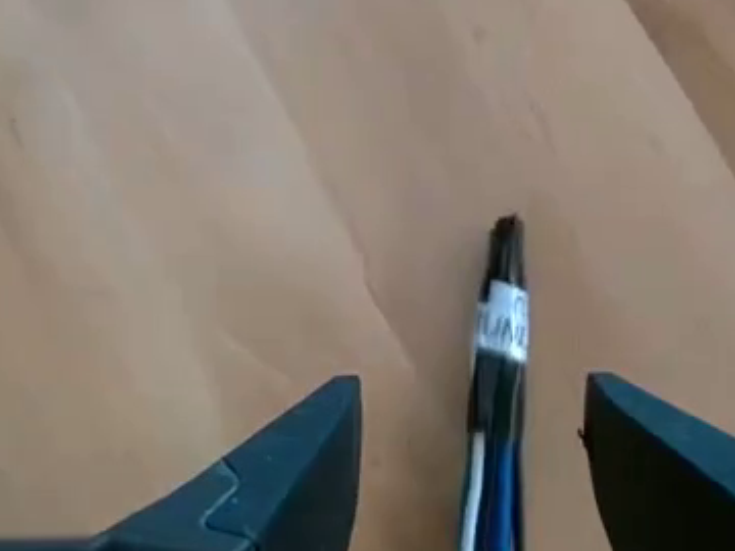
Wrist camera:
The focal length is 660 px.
Which is nearer to us in this shot, the surface at (374,549) or the surface at (78,88)? The surface at (374,549)
depth from camera for the surface at (635,101) Approx. 157 millimetres
From this vantage point, how far off is the surface at (176,164)? Approx. 169 millimetres
Does the surface at (711,472) fall at a range of less than 100 millimetres from the camera? (Y/N) Y
I'd like the distance from the camera to the surface at (243,219). Approx. 164 millimetres
I'd like the distance from the camera to the surface at (164,11). Approx. 177 millimetres
